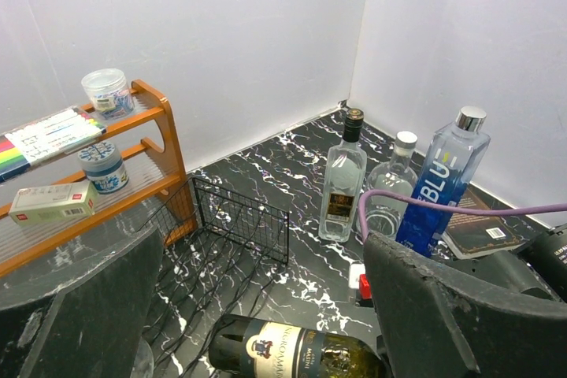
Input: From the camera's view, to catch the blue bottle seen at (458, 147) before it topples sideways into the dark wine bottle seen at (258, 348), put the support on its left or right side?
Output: left
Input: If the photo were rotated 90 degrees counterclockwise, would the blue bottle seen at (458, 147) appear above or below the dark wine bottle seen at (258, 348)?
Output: above
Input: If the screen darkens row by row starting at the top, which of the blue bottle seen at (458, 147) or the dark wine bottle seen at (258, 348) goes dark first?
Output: the blue bottle
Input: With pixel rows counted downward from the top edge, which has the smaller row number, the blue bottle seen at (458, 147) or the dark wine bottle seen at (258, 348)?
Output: the blue bottle
